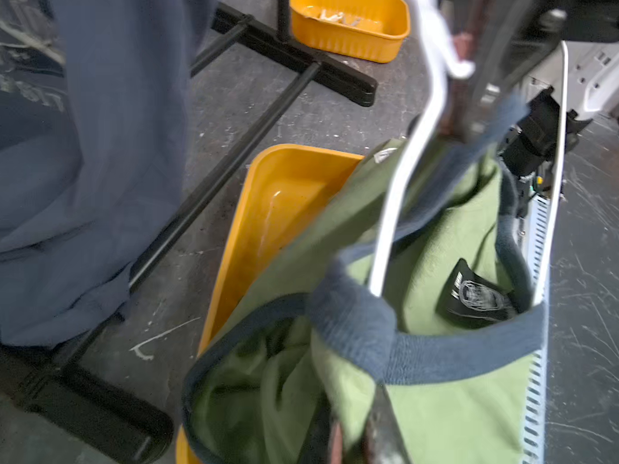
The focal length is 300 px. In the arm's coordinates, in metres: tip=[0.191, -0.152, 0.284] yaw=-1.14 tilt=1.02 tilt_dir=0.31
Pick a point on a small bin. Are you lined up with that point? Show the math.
Small bin: at (295, 178)
Going straight down, the gripper lands at: (353, 389)
Offset right in the image ≈ -0.037 m
Offset up in the image ≈ 0.266 m
Image right, in the arm's axes = (cos(yaw), sin(yaw)) = (cos(-1.14), sin(-1.14)) = (0.418, -0.909)
Image up, in the arm's axes = (-sin(yaw), cos(yaw)) = (0.909, 0.418)
Move = offset right * image right + offset up * image up = -0.037 * (0.418, -0.909) + 0.266 * (0.909, 0.418) = (0.226, 0.145) m
New position = tip + move = (0.191, -0.152) + (0.226, 0.145) = (0.417, -0.007) m
Length of the move = sqrt(0.226^2 + 0.145^2) = 0.269 m
Lined up (within 0.02 m)? 0.269 >= 0.02, so no
